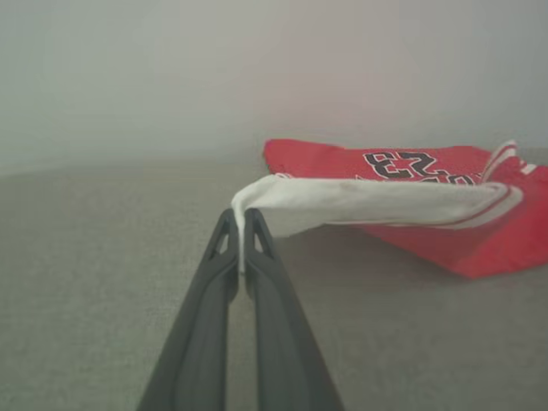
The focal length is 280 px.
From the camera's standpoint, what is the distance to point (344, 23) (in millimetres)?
417

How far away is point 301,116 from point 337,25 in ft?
0.472

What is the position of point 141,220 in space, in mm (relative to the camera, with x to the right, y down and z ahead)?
(-125, 14, 255)

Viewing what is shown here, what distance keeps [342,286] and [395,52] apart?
0.416 m

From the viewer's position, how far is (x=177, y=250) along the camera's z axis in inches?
9.08

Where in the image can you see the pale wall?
(116, 75)

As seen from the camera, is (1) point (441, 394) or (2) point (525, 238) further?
(2) point (525, 238)

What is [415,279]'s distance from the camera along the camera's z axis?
0.741ft

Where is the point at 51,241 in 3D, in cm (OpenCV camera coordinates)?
(-19.9, 3.2, 23.2)

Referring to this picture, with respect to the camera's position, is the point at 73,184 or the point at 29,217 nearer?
the point at 29,217

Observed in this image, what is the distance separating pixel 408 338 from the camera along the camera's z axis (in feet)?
0.632

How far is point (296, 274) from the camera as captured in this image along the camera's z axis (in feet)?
0.730

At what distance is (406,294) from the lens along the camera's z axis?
21.6cm

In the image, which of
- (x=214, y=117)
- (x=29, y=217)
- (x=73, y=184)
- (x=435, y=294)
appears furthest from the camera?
(x=214, y=117)

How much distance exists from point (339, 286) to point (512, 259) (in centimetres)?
14.9

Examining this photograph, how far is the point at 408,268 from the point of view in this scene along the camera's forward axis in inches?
9.18

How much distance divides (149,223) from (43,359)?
0.124m

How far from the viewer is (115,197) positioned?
279 mm
